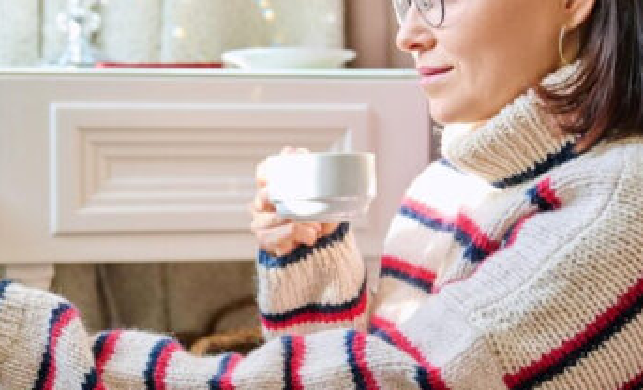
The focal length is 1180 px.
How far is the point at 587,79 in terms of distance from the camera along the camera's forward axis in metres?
0.77

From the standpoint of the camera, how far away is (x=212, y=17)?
5.93 feet

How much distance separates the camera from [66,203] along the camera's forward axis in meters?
1.36

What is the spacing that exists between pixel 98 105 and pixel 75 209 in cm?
12

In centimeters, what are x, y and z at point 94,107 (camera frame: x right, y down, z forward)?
(-27, -10, 137)

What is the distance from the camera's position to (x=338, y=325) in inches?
38.6

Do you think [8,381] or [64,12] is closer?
[8,381]

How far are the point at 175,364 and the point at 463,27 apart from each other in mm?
300

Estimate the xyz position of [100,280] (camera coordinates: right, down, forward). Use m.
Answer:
(-0.35, 0.14, 1.87)

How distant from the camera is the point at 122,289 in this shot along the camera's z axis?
74.5 inches

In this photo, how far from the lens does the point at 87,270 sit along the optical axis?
1.83 meters

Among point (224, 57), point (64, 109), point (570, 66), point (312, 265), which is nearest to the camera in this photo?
point (570, 66)

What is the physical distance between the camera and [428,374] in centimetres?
64

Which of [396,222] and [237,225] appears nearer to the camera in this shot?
[396,222]

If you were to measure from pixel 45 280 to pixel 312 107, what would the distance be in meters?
0.38

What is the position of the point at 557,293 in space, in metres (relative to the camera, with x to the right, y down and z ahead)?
(0.13, 0.05, 0.65)

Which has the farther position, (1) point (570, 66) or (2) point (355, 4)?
(2) point (355, 4)

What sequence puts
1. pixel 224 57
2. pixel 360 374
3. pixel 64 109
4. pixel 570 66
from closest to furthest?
pixel 360 374, pixel 570 66, pixel 64 109, pixel 224 57

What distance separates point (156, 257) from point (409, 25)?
0.67m

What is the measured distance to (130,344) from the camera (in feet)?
2.28

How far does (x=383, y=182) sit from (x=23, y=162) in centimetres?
44

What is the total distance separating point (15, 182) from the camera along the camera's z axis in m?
1.35

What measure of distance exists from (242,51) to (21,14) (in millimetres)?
389
